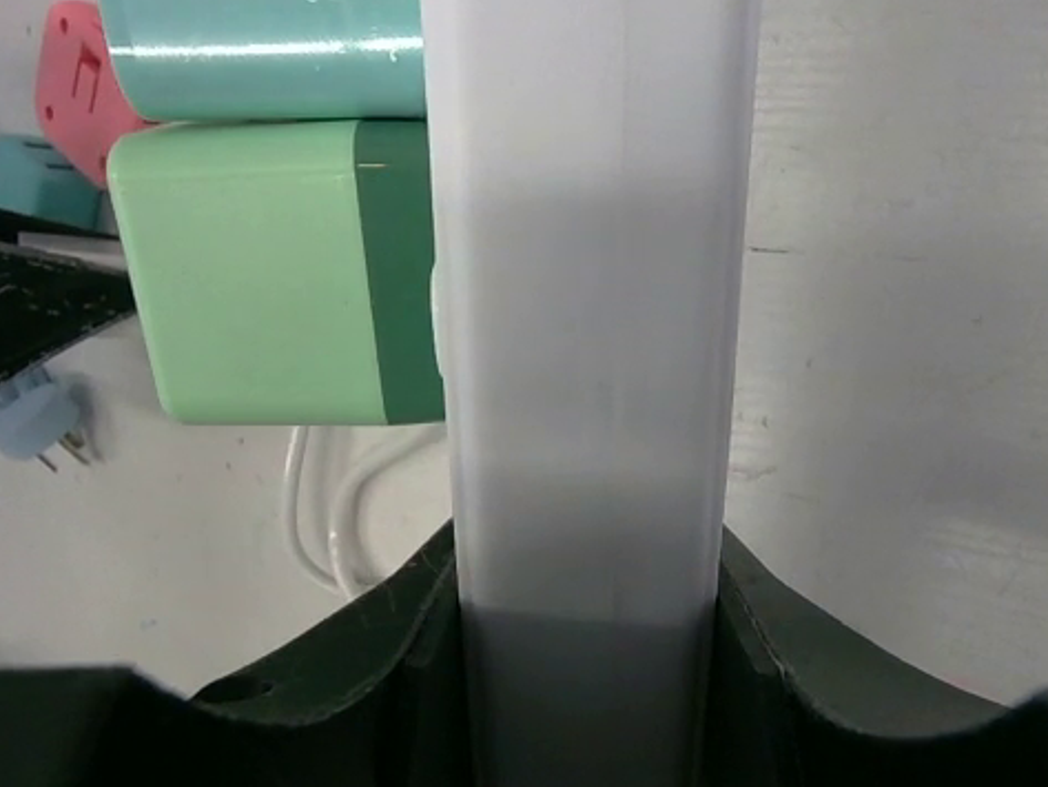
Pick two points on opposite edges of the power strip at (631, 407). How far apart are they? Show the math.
Actual size ≈ 2.9 cm
Opposite edges: (448, 407), (732, 407)
Apparent size = 732 - 448 = 284 px
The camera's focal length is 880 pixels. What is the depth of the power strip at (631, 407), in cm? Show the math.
Distance = focal length * actual size / apparent size = 880 * 2.9 / 284 = 9.0 cm
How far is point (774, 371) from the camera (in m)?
0.222
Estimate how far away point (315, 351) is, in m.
0.113
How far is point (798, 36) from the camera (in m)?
0.203
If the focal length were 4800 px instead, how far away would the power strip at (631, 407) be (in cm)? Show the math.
Distance = focal length * actual size / apparent size = 4800 * 2.9 / 284 = 49.0 cm
